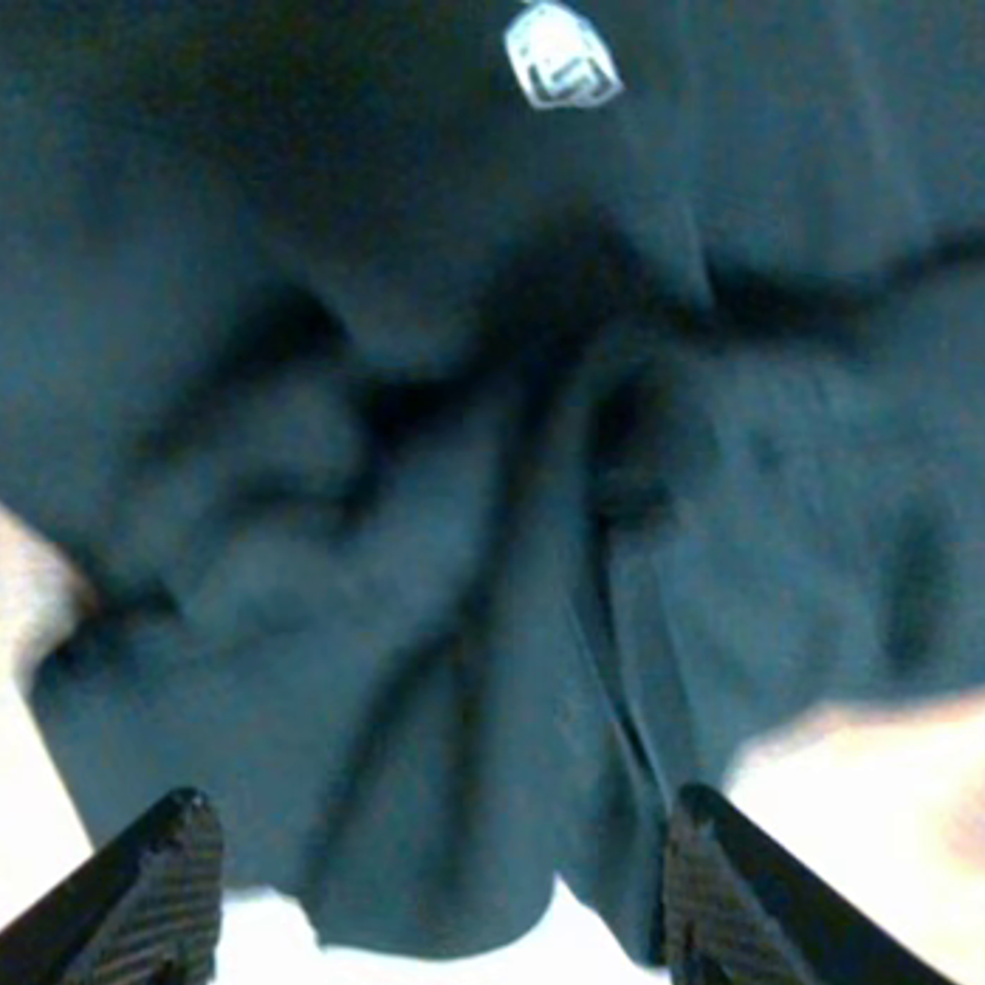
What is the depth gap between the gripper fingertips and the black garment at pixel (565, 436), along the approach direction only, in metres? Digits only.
0.125
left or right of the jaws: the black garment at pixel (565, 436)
right
